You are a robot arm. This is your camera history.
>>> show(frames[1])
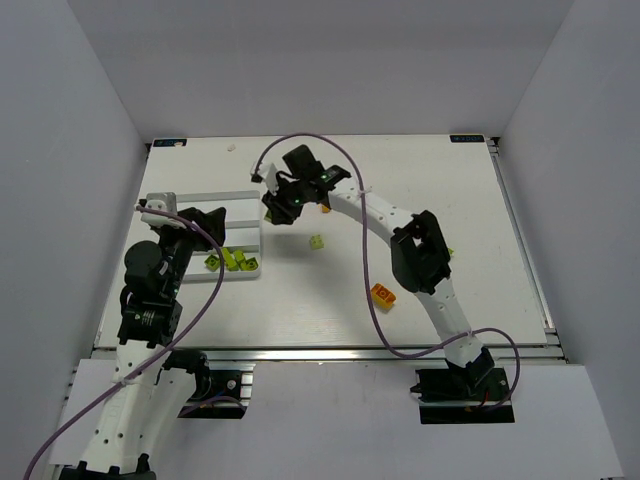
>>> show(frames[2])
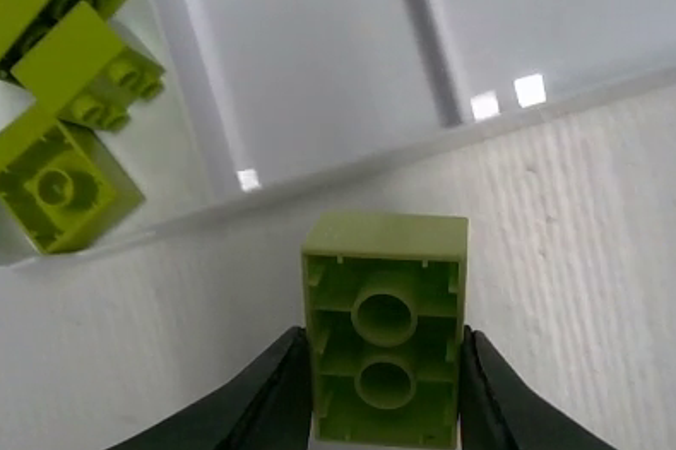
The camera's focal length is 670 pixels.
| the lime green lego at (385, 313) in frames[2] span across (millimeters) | 31 |
